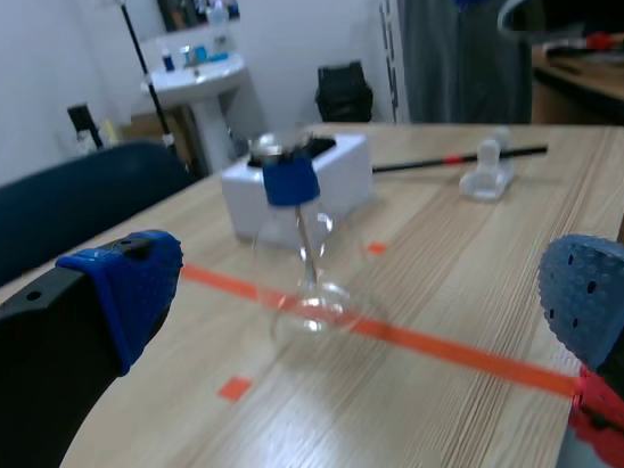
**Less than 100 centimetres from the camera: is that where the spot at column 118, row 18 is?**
no

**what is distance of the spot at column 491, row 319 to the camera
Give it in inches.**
approximately 13.7 inches

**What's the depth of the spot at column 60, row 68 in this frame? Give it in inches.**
approximately 81.1 inches

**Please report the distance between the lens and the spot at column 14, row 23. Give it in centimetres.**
approximately 177.4 centimetres

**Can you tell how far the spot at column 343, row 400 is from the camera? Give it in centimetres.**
approximately 30.1 centimetres

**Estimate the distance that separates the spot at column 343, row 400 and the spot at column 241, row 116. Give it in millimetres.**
approximately 2650 millimetres

